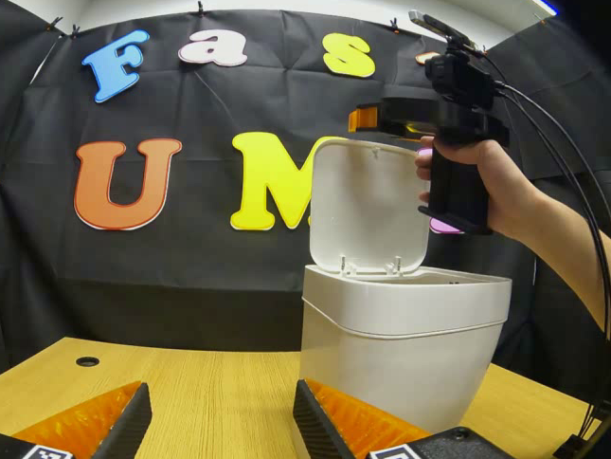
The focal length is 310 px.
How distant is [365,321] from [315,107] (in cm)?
78.4

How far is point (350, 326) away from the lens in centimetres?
22.1

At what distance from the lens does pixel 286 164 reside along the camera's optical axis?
2.550ft

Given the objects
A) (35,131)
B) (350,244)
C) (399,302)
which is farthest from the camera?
(35,131)

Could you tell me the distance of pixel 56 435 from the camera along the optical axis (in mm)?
53

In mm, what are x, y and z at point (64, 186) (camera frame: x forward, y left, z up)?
(618, 628, 156)

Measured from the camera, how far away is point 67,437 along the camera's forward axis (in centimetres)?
5.5

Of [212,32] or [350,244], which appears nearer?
[350,244]

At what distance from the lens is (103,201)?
64.9 cm

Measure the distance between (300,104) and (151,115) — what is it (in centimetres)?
42.8

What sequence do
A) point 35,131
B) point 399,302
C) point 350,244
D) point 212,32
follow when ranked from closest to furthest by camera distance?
point 399,302
point 350,244
point 35,131
point 212,32

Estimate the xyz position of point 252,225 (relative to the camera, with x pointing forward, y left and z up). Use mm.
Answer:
(735, 129, 12)

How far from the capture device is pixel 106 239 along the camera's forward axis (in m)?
0.634

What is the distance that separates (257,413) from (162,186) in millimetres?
624

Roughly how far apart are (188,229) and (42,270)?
1.397 ft

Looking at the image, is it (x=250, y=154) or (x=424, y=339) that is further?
(x=250, y=154)

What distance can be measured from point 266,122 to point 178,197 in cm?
33.7

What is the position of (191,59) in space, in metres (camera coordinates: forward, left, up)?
(0.775, 0.309, 0.629)

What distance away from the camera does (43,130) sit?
580 millimetres

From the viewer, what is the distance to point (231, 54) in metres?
0.806

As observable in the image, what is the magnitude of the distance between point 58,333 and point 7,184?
507mm

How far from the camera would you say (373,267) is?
1.339ft

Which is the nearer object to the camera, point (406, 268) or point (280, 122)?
point (406, 268)
